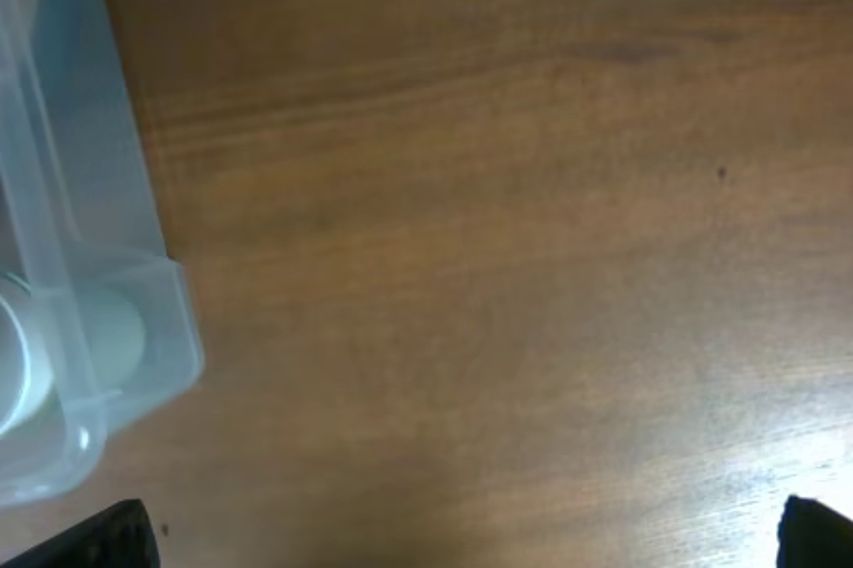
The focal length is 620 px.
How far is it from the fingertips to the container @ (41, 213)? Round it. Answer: 21 centimetres
